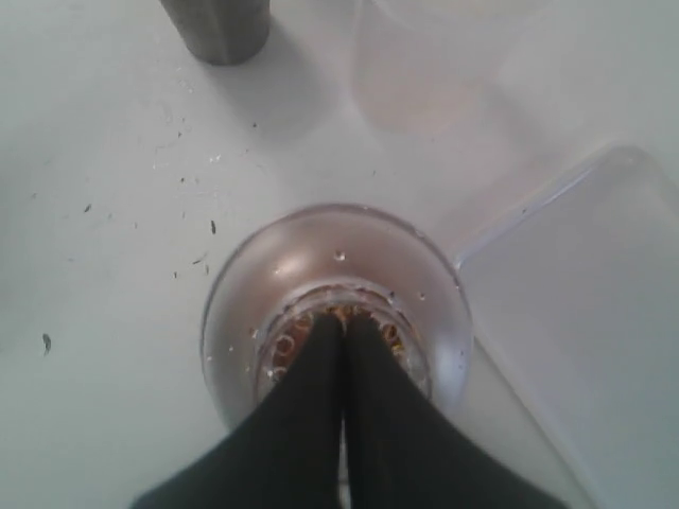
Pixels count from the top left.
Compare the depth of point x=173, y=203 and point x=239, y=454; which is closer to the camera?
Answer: point x=239, y=454
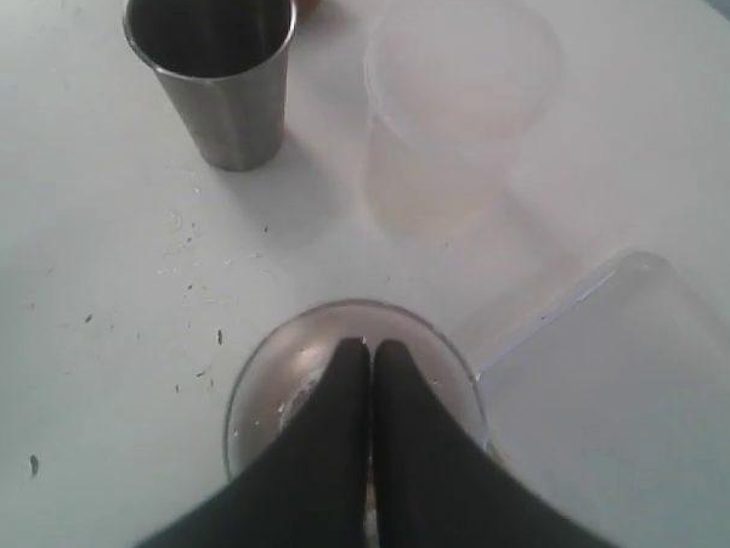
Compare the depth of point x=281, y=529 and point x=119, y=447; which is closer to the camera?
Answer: point x=281, y=529
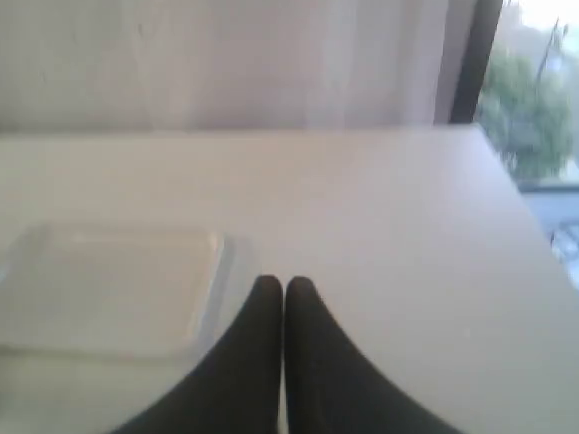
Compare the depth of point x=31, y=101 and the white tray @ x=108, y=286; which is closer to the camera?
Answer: white tray @ x=108, y=286
